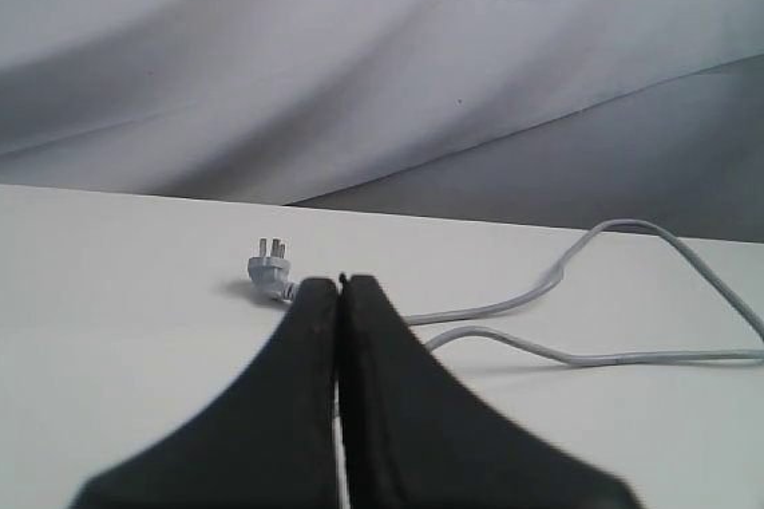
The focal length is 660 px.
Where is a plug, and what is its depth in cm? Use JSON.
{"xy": [269, 271], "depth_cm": 52.9}
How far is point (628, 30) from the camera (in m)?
0.906
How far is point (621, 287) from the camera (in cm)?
60.8
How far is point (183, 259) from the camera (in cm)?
59.5
